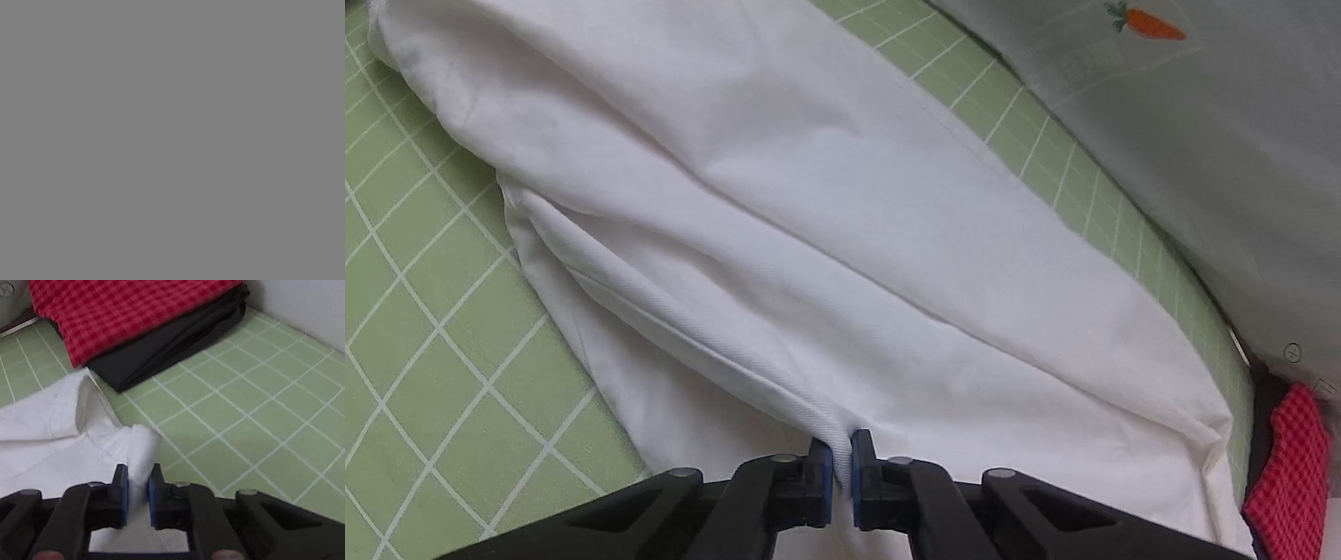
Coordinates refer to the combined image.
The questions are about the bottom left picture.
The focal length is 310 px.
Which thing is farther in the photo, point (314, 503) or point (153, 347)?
point (153, 347)

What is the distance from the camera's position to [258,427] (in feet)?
0.913

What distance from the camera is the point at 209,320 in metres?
0.368

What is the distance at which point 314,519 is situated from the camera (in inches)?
2.88

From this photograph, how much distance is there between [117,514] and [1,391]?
0.349 m

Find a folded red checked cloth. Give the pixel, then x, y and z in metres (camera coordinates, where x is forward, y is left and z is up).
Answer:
(130, 293), at (0.375, 0.053, 0.165)

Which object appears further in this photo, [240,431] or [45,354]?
[45,354]

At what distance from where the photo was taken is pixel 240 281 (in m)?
0.370

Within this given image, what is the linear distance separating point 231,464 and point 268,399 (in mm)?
89

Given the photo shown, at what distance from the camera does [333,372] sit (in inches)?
12.56

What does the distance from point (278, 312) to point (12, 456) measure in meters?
0.385

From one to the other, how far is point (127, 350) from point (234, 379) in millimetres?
129

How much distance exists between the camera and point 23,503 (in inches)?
3.07

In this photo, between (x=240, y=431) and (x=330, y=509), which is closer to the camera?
(x=330, y=509)

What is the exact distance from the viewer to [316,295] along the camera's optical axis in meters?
0.328

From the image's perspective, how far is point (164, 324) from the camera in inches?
14.09

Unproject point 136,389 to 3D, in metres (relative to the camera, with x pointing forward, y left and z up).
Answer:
(0.333, 0.040, 0.033)

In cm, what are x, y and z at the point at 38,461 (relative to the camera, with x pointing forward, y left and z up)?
(25.4, 11.9, -3.9)
